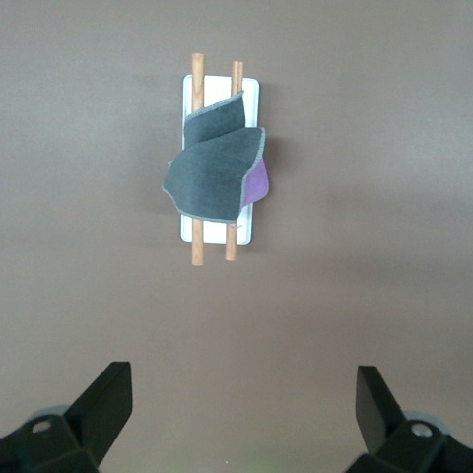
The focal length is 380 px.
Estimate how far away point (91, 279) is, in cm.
59.0
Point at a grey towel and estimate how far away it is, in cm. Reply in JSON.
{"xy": [205, 179], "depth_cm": 43.8}
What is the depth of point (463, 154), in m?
0.573
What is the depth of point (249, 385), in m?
0.639
